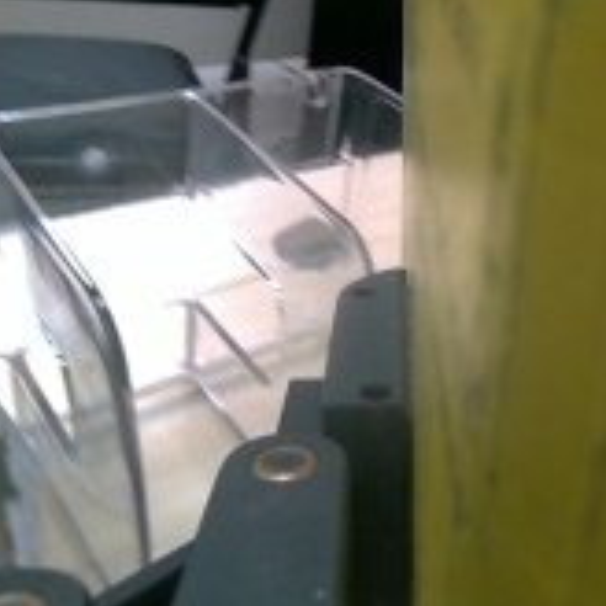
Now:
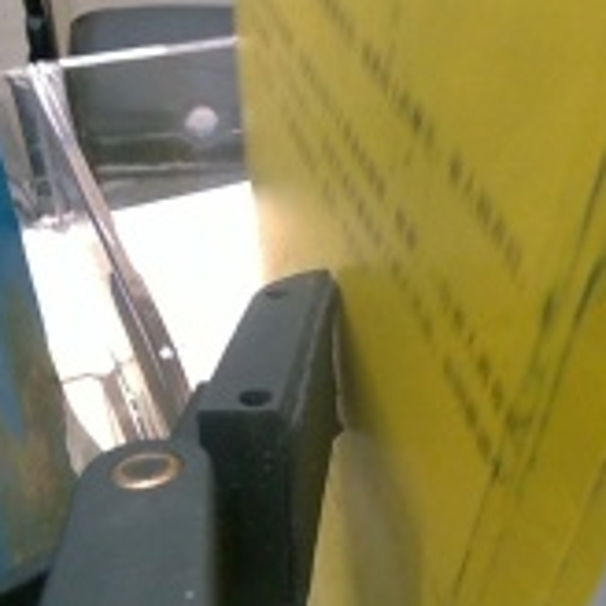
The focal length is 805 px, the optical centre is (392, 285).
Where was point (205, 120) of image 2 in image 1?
[97, 159]
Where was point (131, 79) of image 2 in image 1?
[44, 130]
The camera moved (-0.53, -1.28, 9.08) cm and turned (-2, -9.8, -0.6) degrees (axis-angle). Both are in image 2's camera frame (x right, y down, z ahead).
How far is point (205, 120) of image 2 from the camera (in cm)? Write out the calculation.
Match in image 1: (97, 159)
Lens distortion: small
Without the rotation = (97, 159) rotated by (2, 9.8, 0.6) degrees = (245, 134)
Shift in x = 245 - 205 = 40 px
Pixels from centre = 245 - 392 = -147 px
Depth = (focal length * move right - pixels from centre * move ahead) / shift = (805 * (-0.53) - (-147) * 9.08) / 40 = (-426.65 - (-1334.76)) / 40 = 908.11 / 40 = 22.7 cm
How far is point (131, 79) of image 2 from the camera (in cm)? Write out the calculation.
Match in image 1: (44, 130)
Lens distortion: small
Without the rotation = (44, 130) rotated by (2, 9.8, 0.6) degrees = (197, 107)
Shift in x = 197 - 131 = 66 px
Pixels from centre = 197 - 392 = -195 px
Depth = (focal length * move right - pixels from centre * move ahead) / shift = (805 * (-0.53) - (-195) * 9.08) / 66 = (-426.65 - (-1770.6)) / 66 = 1343.95 / 66 = 20.4 cm
